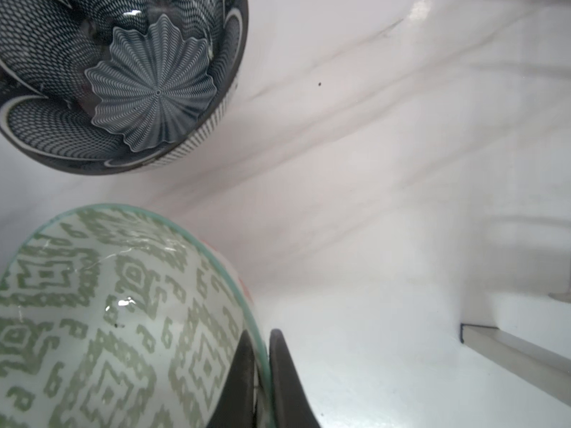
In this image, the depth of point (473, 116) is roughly 15 centimetres.
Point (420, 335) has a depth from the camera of 14 centimetres.
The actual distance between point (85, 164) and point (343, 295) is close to 14 centimetres.
